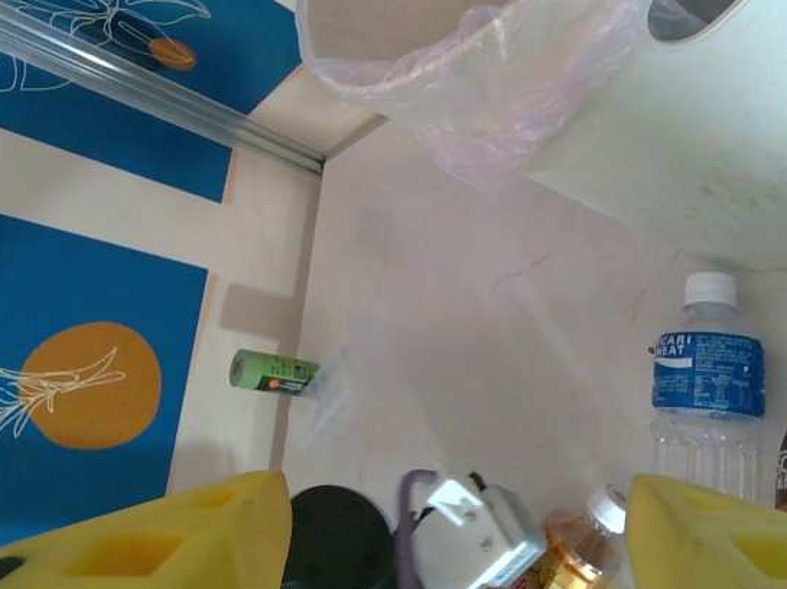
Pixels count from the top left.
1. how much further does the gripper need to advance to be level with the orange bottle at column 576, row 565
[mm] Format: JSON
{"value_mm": 187}
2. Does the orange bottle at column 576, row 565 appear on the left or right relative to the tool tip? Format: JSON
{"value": "right"}
